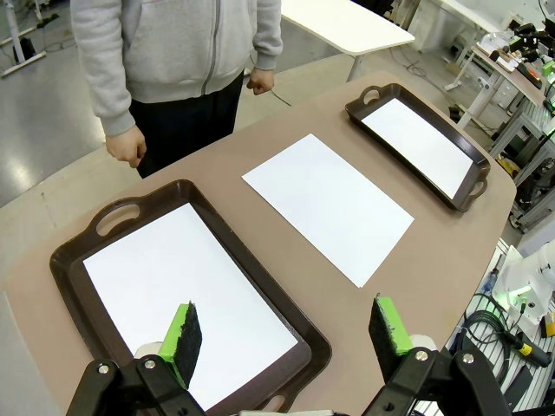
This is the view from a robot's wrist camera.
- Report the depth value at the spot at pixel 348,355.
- 45 cm
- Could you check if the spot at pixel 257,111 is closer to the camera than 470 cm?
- Yes
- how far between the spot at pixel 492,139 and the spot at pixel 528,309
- 240 cm
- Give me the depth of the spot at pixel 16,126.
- 164 cm
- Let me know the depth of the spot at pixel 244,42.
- 64 cm
